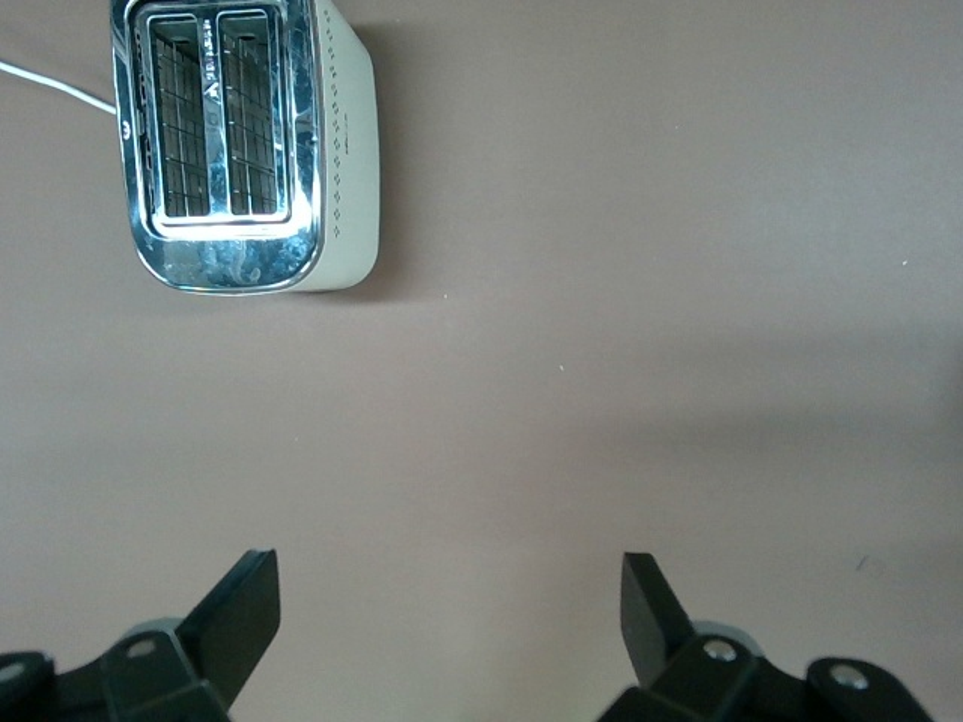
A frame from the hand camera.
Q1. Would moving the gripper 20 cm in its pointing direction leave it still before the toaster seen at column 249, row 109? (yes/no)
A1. Yes.

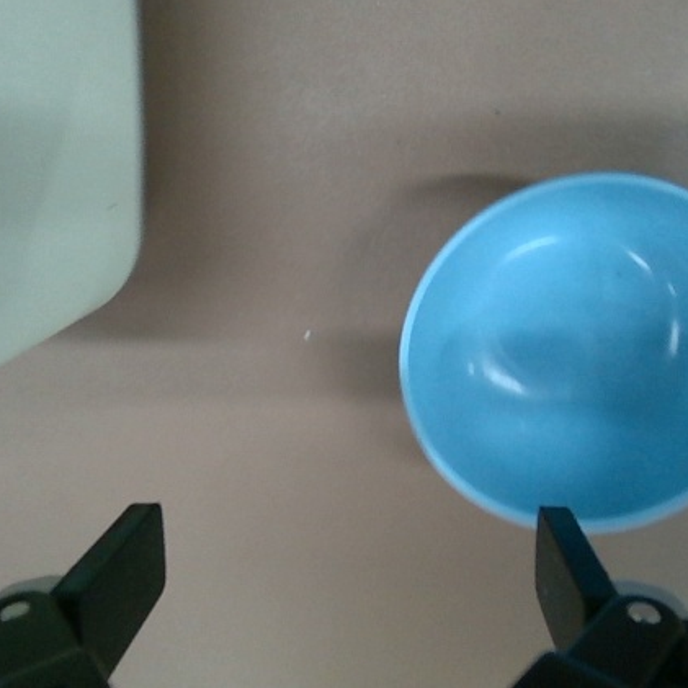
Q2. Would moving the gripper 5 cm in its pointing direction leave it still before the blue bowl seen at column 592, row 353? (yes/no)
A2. Yes.

